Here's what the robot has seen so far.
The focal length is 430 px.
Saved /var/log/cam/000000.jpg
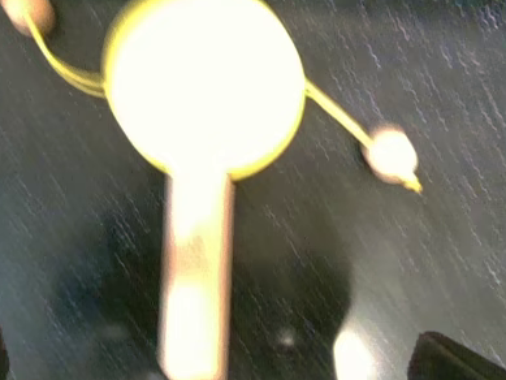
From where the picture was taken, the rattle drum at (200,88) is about 10.8 centimeters away.
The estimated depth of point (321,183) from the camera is 12.4 centimeters.
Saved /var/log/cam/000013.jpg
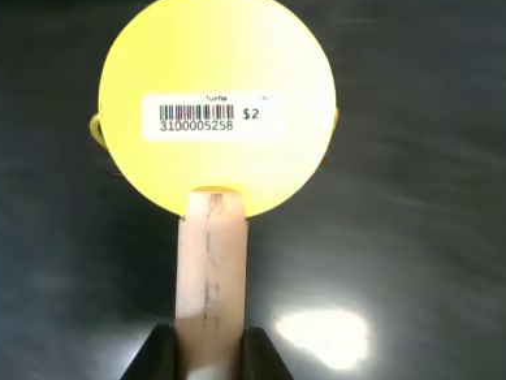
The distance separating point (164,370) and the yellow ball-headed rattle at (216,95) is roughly 5.4 centimeters.
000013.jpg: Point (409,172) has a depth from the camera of 15.8 centimeters.
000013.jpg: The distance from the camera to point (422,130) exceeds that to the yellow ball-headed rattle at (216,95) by 7.1 centimeters.
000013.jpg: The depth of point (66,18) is 14.0 centimeters.
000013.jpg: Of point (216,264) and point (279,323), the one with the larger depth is point (279,323).
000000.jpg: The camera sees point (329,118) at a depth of 12.4 centimeters.
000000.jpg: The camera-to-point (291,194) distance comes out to 12.2 centimeters.
